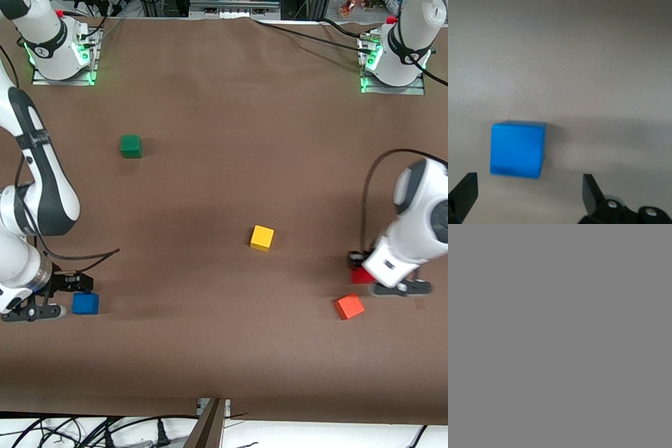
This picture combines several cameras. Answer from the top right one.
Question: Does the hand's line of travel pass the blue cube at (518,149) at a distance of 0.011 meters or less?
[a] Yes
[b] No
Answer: b

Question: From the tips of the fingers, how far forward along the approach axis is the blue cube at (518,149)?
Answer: 11 millimeters

